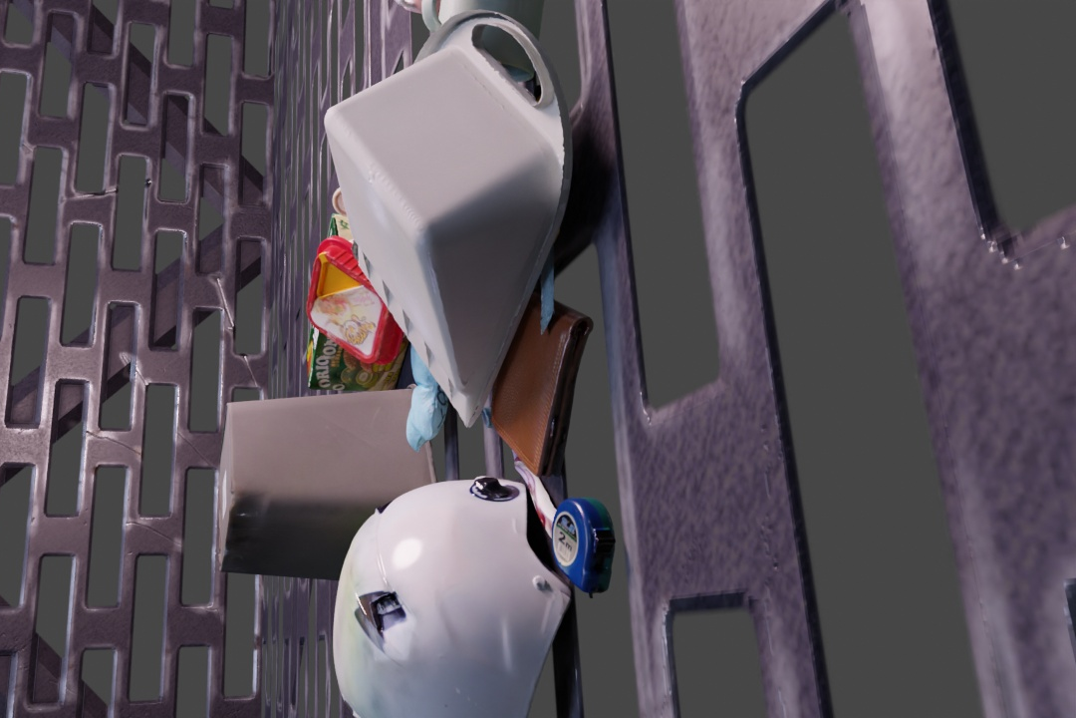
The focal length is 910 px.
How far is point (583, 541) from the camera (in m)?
0.58
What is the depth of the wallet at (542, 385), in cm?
67.7
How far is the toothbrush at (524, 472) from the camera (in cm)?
71.7
